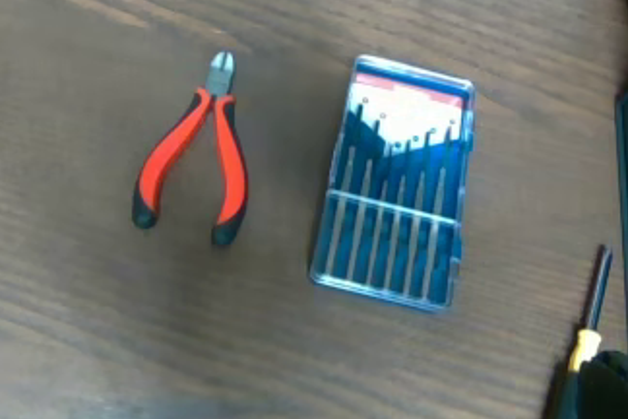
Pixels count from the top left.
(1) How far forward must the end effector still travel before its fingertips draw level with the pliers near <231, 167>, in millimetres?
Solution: Around 221 mm to go.
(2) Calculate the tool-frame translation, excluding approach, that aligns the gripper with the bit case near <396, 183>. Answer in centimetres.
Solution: The in-plane displacement from the gripper axis to the bit case near <396, 183> amounts to 6.6 cm to the right and 8.5 cm down.
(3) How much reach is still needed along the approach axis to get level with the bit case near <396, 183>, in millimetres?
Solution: 222 mm from the fingertips.
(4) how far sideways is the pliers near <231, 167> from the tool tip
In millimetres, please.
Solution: Just about 20 mm to the left.
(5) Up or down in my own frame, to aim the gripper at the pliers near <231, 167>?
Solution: For pointing at the pliers near <231, 167>, the required vertical shift in the gripper's own frame is down.
